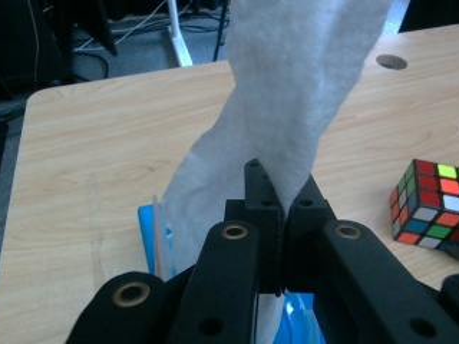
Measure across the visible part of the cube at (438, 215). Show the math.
Real size ~ 7.4 cm
Edges: (433, 247), (448, 165)
Apparent size = sqrt((448 - 433)**2 + (247 - 165)**2) = 83 px
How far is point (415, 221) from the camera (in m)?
0.26
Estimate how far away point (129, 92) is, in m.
0.44
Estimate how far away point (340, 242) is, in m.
0.07
